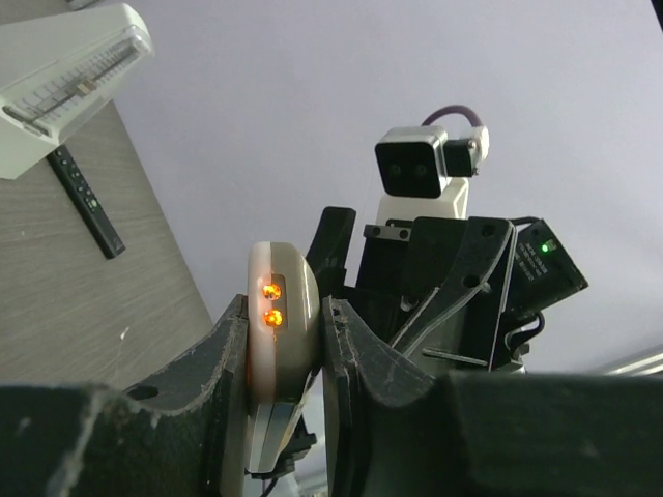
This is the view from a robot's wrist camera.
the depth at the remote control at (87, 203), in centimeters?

Around 53.4 centimeters.

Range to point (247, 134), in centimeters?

81.6 centimeters, roughly.

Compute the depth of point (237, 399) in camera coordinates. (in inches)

About 3.6 inches from the camera.

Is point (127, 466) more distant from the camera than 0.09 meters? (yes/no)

no

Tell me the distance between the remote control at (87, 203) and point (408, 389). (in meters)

Just about 0.564 meters.

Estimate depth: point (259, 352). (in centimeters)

About 11.6 centimeters.

